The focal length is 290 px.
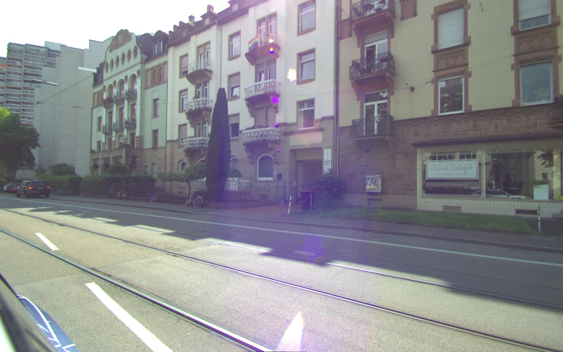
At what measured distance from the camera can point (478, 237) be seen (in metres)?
8.98

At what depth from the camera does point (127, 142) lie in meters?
35.8

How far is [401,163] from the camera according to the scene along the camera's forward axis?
1679cm

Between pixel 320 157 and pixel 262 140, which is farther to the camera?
pixel 262 140

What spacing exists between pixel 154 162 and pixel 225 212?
20.1 metres

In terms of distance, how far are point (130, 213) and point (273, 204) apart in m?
8.77

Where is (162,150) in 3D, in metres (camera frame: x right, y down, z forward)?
(-12.41, -2.55, 31.77)

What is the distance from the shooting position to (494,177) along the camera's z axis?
17.1 metres

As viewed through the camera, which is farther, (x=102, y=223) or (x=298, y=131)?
(x=298, y=131)

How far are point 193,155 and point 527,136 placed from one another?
79.7ft

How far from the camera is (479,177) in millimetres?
14540

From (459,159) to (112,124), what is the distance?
39593mm

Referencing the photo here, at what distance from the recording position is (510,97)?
13.9 m

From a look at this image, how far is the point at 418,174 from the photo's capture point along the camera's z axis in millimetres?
16178

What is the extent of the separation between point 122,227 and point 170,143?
22.2 m

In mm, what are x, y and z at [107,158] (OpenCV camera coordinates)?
(-20482, -1895, 35284)

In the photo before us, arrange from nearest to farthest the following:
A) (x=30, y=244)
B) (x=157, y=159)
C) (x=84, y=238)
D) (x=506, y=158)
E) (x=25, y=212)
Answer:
(x=30, y=244), (x=84, y=238), (x=25, y=212), (x=506, y=158), (x=157, y=159)

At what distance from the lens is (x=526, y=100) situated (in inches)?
544

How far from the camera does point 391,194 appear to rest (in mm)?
17052

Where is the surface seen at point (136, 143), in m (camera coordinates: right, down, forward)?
(-16.48, -3.61, 34.24)

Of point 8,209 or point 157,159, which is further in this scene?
point 157,159

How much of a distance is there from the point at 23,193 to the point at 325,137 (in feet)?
97.5

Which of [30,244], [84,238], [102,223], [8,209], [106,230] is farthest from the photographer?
[8,209]
